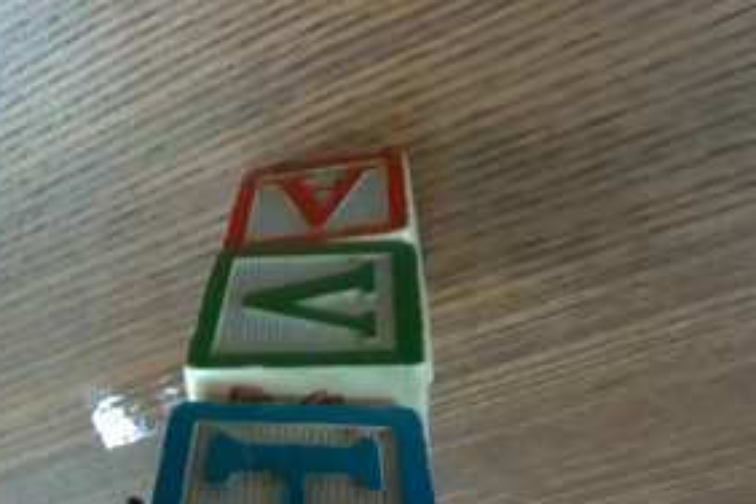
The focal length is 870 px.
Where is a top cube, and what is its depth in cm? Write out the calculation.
Location: (333, 199)
Edges: (238, 202), (412, 196)
Size in pixels = √((412 − 238)² + (202 − 196)²) = 174 px
True size ≈ 2.9 cm
Depth = focal length × true size ÷ size in pixels = 870 × 2.9 ÷ 174 = 14.5 cm
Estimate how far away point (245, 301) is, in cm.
11.7
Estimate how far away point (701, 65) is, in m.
0.145
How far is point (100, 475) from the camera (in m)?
0.203
